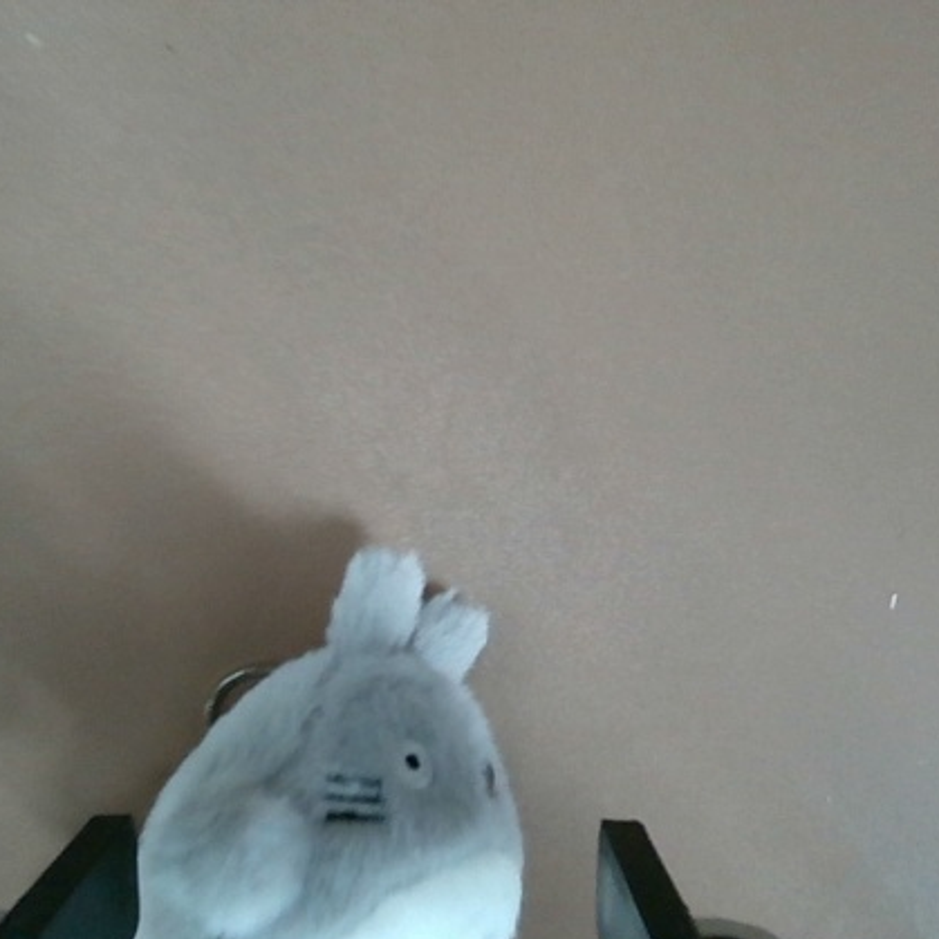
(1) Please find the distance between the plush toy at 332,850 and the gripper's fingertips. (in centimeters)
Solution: I estimate 1.5 centimeters.
